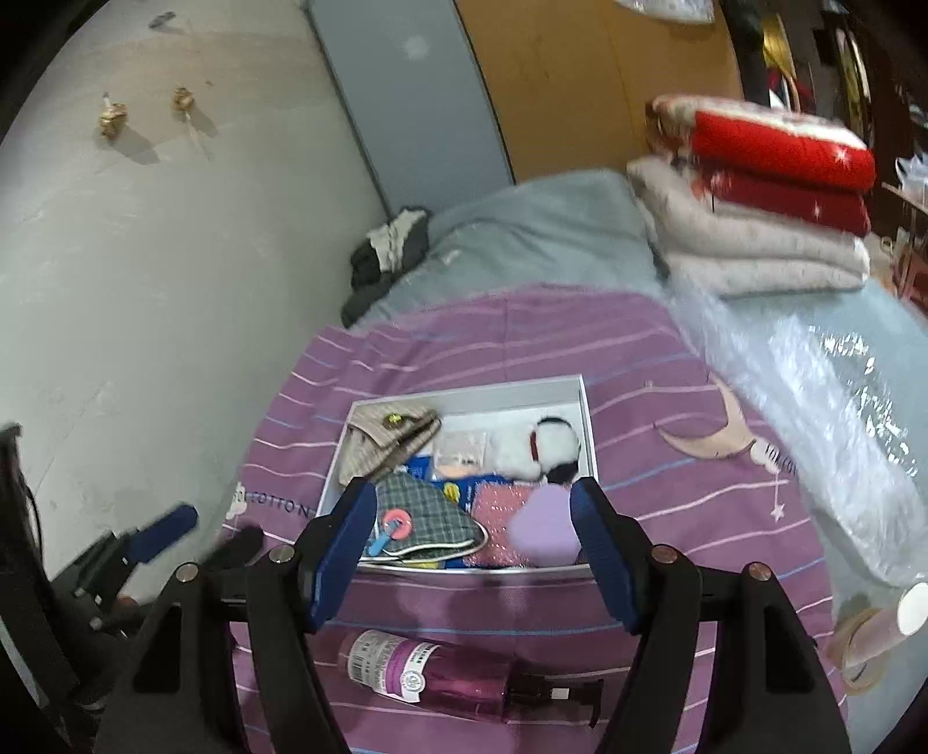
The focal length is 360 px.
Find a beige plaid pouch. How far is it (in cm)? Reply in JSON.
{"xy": [384, 435], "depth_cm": 35.7}
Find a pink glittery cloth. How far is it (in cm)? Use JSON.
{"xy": [494, 506], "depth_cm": 29.6}
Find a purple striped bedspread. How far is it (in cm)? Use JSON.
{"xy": [729, 514], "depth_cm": 22.1}
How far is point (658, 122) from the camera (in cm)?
59.6
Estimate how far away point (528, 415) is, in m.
0.379
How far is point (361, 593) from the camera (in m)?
0.271
